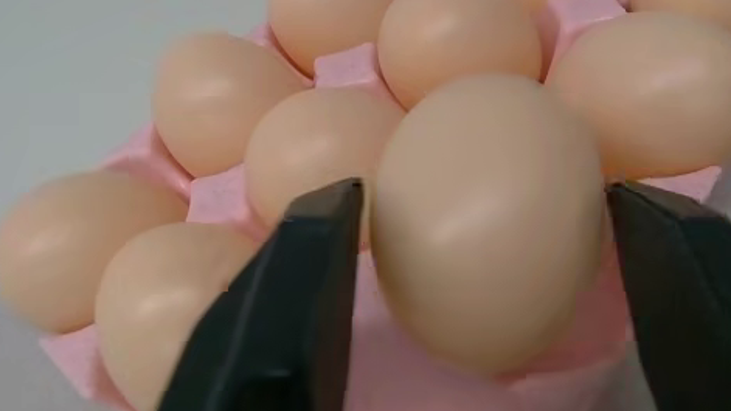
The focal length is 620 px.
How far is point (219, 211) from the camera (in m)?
0.133
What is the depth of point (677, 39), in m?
0.123
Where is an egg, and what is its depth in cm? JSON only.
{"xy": [485, 216], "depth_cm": 8.9}
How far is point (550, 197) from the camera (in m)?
0.091
